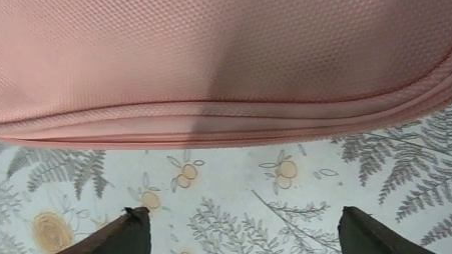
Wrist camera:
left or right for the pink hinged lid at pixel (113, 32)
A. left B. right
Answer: A
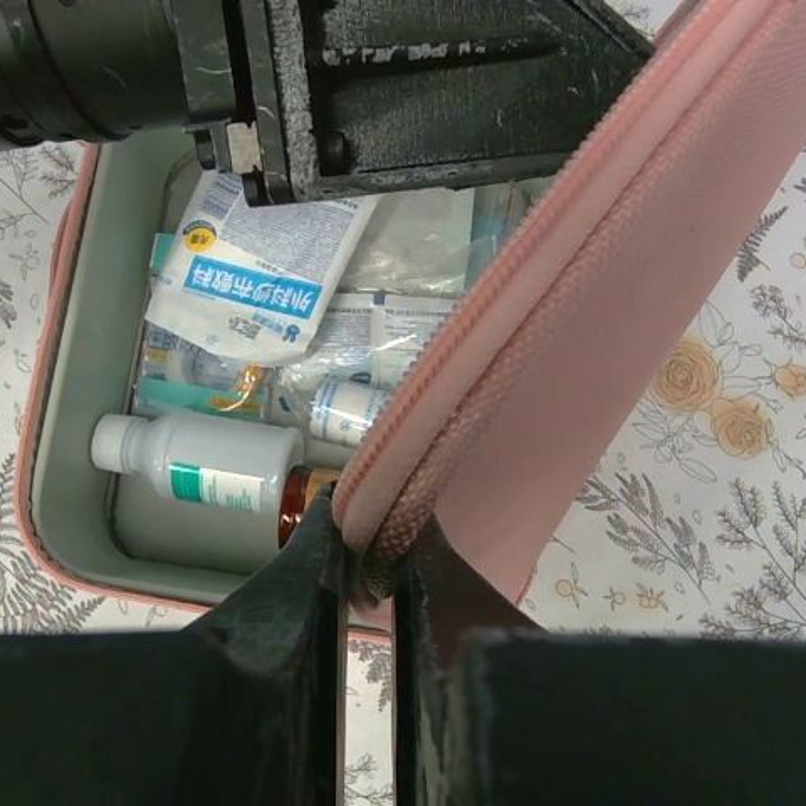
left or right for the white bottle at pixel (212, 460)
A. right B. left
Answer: B
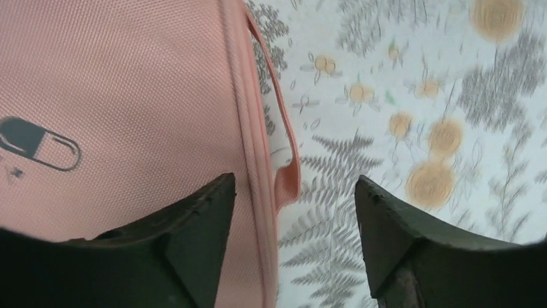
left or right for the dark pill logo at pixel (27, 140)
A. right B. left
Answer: B
